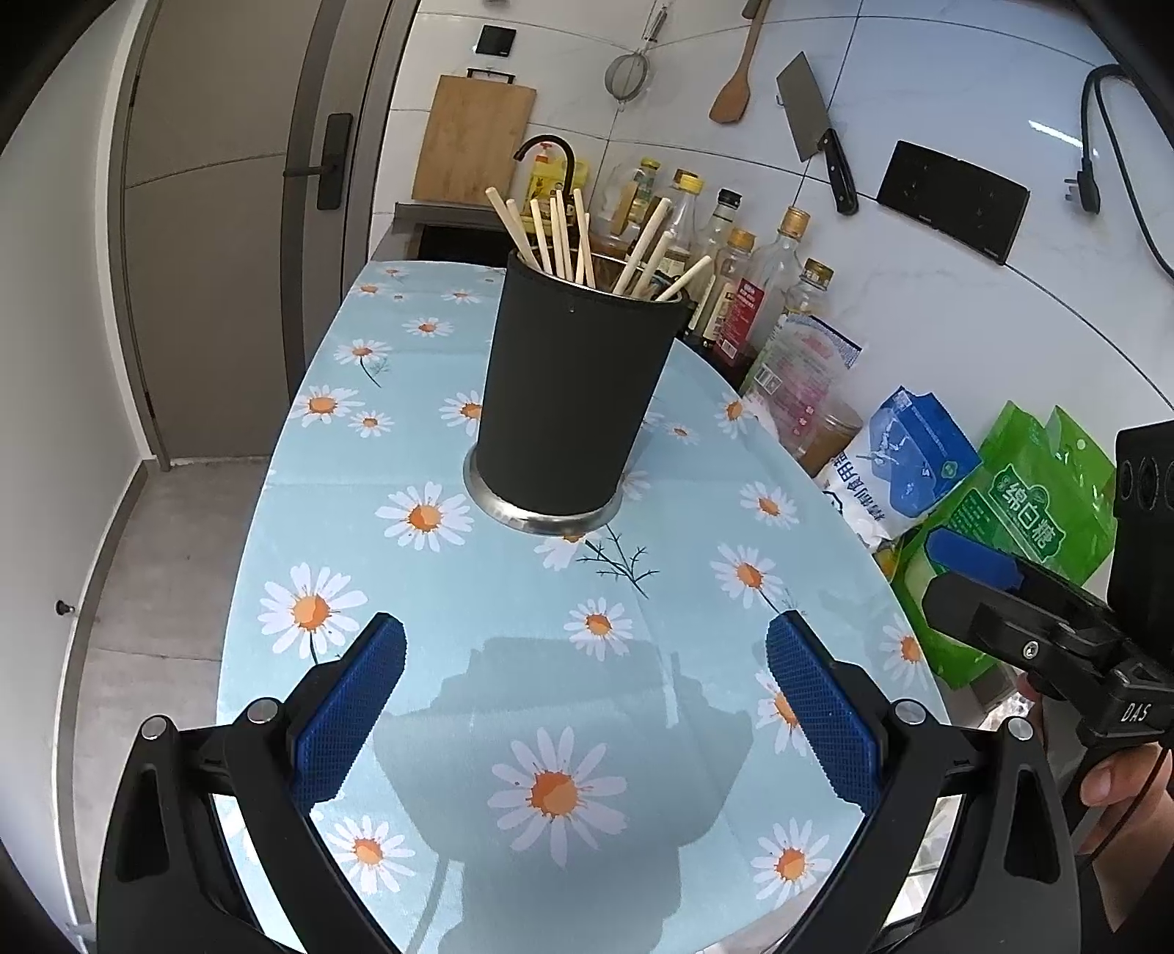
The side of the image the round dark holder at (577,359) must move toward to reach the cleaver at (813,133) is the right.
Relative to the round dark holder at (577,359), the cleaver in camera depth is farther.
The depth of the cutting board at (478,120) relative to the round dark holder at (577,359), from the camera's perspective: farther.
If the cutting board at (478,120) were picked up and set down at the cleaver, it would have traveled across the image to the right.
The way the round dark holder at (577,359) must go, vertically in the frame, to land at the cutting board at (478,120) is up.
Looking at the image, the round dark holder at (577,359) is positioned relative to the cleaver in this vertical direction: down.
